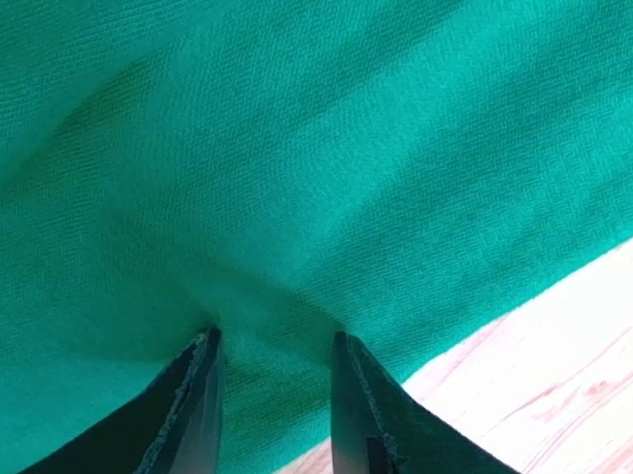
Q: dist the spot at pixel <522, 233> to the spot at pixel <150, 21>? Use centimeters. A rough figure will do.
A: approximately 8 cm
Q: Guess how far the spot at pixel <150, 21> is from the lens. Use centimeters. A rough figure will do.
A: approximately 11 cm
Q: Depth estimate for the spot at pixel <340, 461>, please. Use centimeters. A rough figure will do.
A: approximately 13 cm
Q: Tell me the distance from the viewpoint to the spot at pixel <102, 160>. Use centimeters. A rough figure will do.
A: approximately 12 cm
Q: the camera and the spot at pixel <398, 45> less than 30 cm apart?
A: yes
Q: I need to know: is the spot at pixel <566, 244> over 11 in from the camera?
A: no
